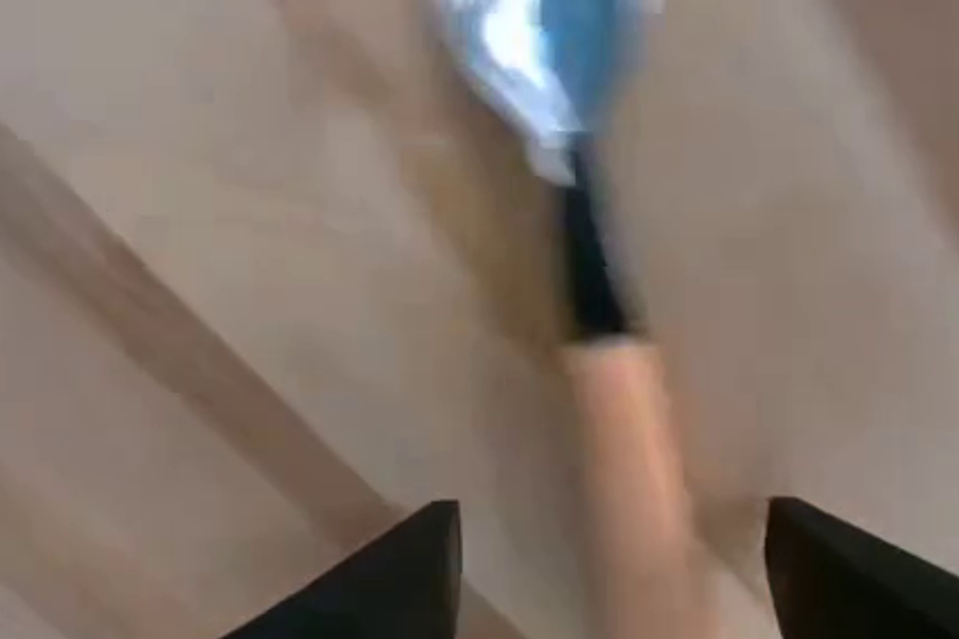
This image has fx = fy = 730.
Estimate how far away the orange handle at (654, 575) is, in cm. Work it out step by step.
Actual span ≈ 1.8 cm
Opposite edges: (603, 584), (703, 567)
Apparent span = √((703 - 603)² + (584 - 567)²) = 101 px
Distance = focal length × actual span / apparent span = 730 × 1.8 / 101 = 13.0 cm
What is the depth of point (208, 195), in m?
0.102
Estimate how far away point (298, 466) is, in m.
0.122
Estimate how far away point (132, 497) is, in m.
0.127
